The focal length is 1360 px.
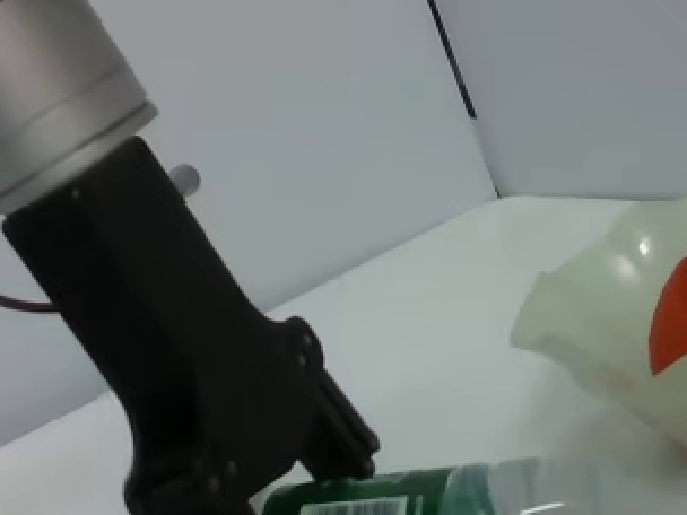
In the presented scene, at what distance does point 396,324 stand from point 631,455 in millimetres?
274

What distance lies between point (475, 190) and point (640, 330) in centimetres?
40.9

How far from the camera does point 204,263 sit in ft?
1.165

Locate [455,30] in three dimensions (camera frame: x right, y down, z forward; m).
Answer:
(0.073, -0.148, 0.893)

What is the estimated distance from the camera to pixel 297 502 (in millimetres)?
380

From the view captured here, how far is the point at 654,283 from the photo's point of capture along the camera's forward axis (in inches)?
21.61

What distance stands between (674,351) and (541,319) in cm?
6.4

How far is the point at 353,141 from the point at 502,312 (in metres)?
0.231

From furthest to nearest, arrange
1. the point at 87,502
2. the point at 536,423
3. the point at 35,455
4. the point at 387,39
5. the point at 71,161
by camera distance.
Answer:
1. the point at 387,39
2. the point at 35,455
3. the point at 87,502
4. the point at 536,423
5. the point at 71,161

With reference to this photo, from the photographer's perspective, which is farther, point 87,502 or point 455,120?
point 455,120

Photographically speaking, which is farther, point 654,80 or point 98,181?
point 654,80

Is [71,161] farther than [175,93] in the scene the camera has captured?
No

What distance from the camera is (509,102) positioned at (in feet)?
2.869

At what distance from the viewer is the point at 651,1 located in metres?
0.709

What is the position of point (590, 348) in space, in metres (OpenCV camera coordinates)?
(0.090, 0.033, 0.494)

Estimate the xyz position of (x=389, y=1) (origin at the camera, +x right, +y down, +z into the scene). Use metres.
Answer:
(0.030, -0.165, 0.889)

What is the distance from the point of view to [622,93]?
766 millimetres

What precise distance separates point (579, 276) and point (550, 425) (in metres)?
0.061

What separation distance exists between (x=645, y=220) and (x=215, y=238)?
1.185ft

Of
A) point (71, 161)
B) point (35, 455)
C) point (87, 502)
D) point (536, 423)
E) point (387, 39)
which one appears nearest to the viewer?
point (71, 161)

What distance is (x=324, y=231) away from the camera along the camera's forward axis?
89.3cm

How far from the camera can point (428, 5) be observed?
898 mm

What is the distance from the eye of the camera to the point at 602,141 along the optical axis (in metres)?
0.804
